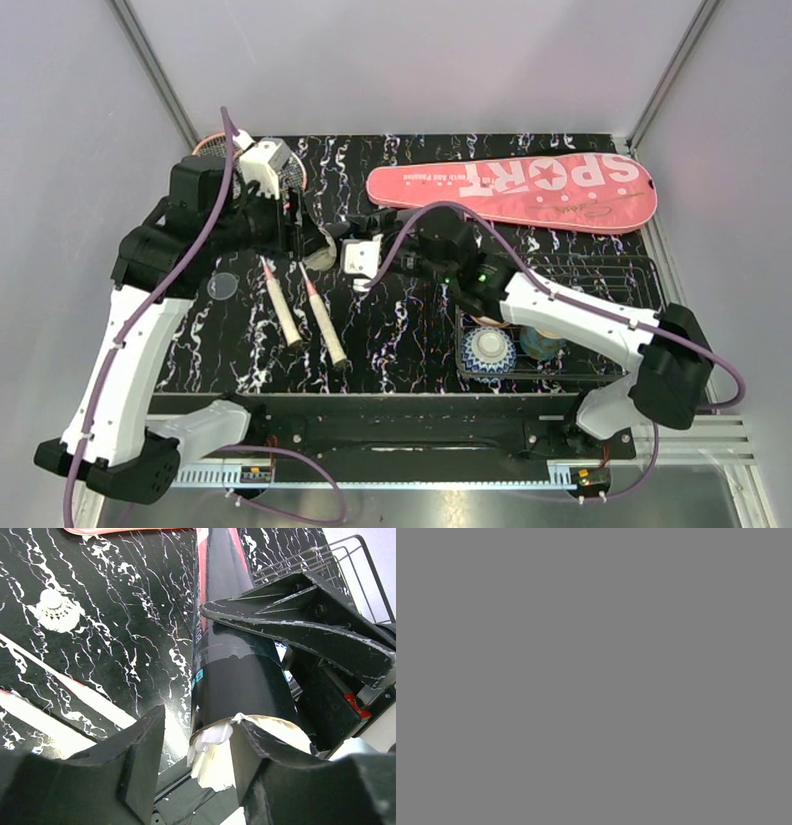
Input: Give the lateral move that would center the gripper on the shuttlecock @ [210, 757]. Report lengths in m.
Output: Right: 0.009 meters
